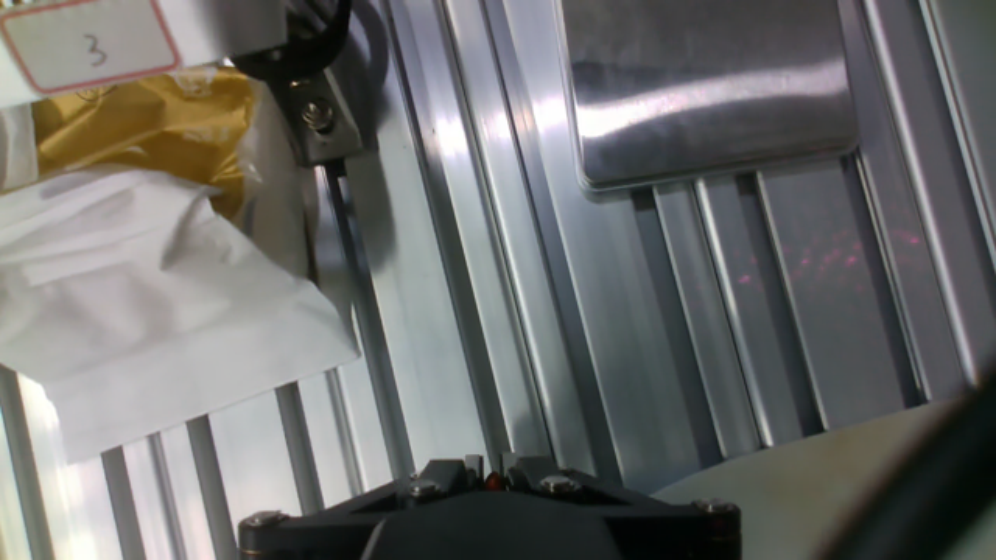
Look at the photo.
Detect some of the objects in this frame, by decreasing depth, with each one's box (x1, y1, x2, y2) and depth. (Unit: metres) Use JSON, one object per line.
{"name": "gold foil packet", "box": [33, 67, 255, 219], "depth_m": 0.267}
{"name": "white paper bag", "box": [0, 166, 358, 460], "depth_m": 0.265}

